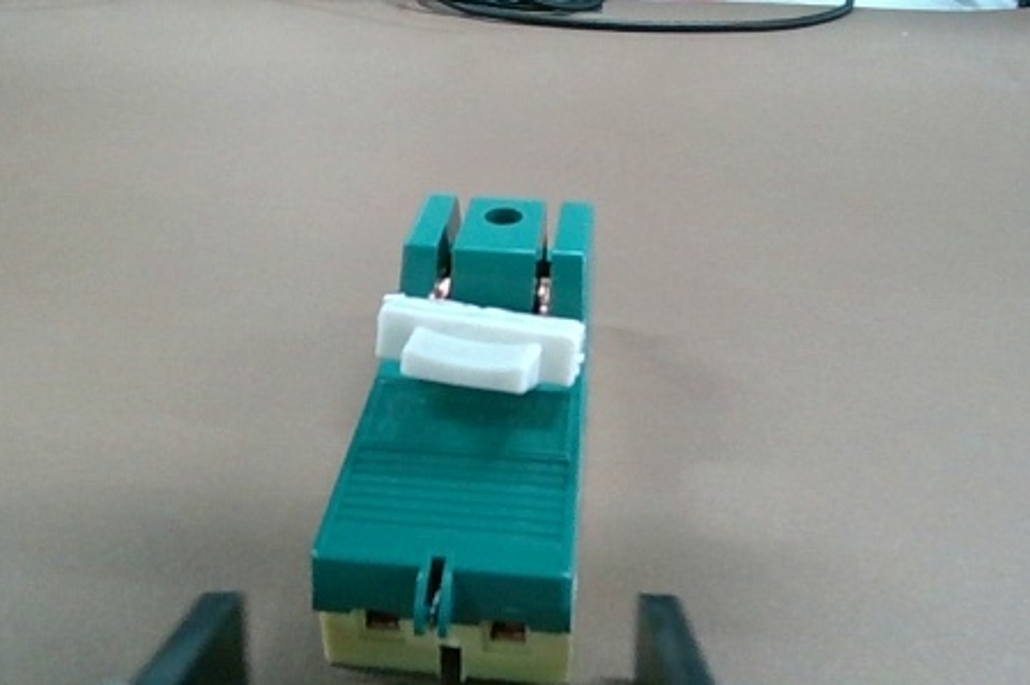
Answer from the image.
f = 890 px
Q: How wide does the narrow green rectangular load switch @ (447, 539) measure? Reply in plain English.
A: Side to side, the width of the narrow green rectangular load switch @ (447, 539) is about 42 mm.
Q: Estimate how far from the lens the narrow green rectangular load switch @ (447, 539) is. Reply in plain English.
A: The narrow green rectangular load switch @ (447, 539) is at a depth of 147 mm.
